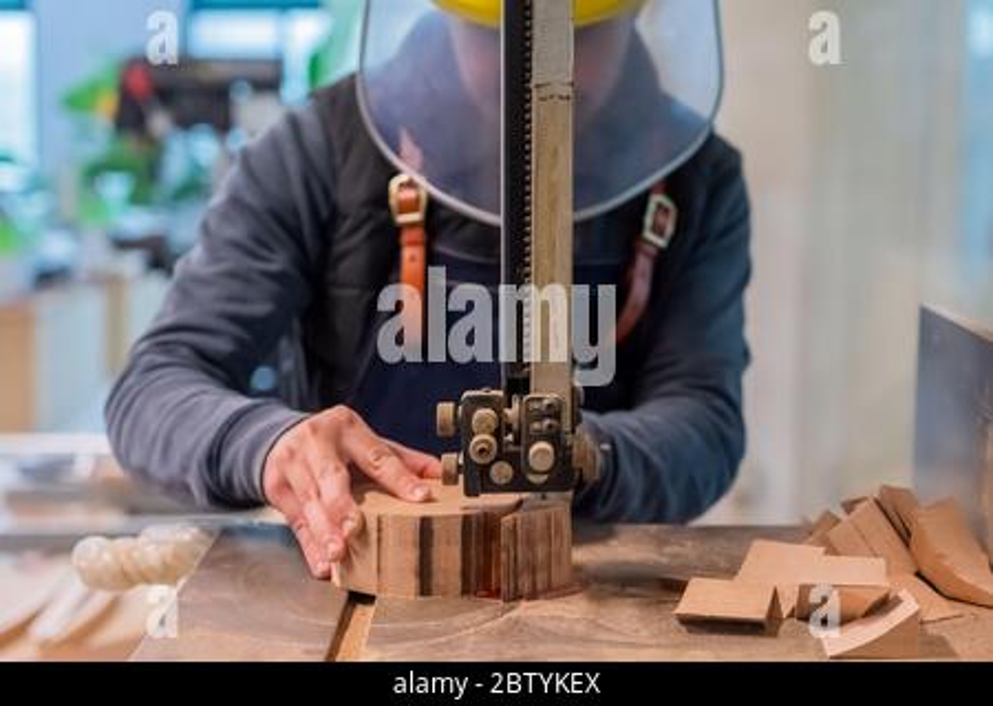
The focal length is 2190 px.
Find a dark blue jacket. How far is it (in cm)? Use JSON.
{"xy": [327, 296], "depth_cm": 215.8}
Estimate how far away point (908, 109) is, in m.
2.709
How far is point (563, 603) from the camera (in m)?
1.749
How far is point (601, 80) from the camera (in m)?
2.107
